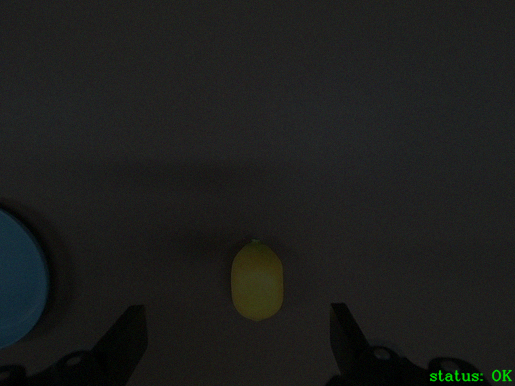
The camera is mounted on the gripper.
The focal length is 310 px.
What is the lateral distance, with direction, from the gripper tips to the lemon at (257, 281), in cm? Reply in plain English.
Roughly 1.1 cm right.
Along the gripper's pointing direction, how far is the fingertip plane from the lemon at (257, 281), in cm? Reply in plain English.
15.5 cm along the approach axis.
